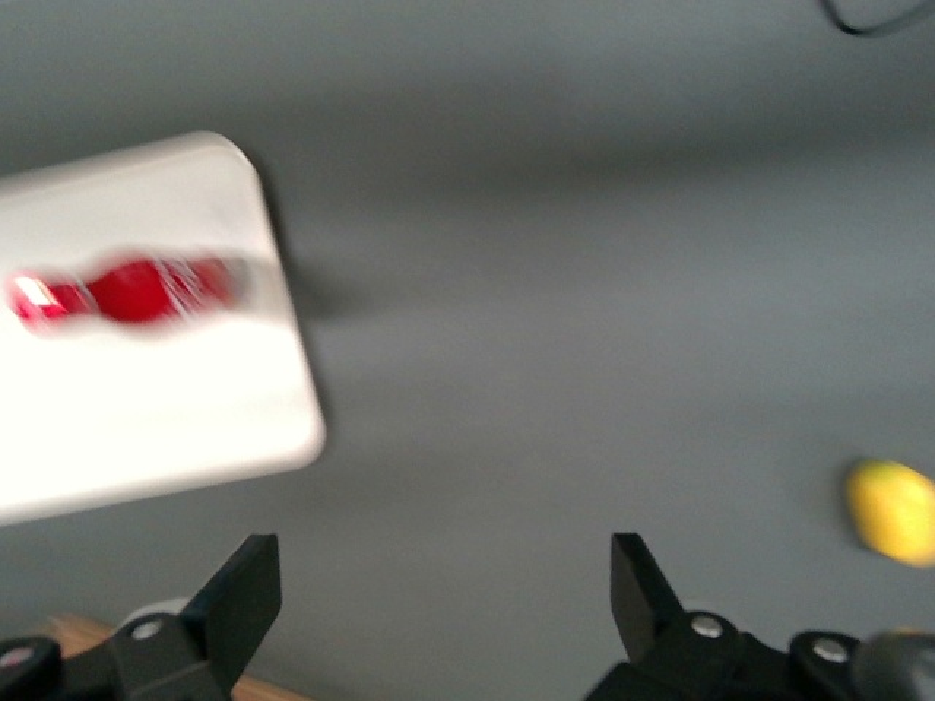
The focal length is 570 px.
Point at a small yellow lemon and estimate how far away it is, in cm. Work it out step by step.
Pixel: (891, 511)
Edge pixels: (888, 460), (888, 557)
Span in pixels = 557 − 460 = 97 px
Actual span ≈ 7.5 cm
Depth = focal length × actual span ÷ span in pixels = 570 × 7.5 ÷ 97 = 44.1 cm
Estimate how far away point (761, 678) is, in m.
0.089
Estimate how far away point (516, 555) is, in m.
0.485
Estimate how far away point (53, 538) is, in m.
0.507
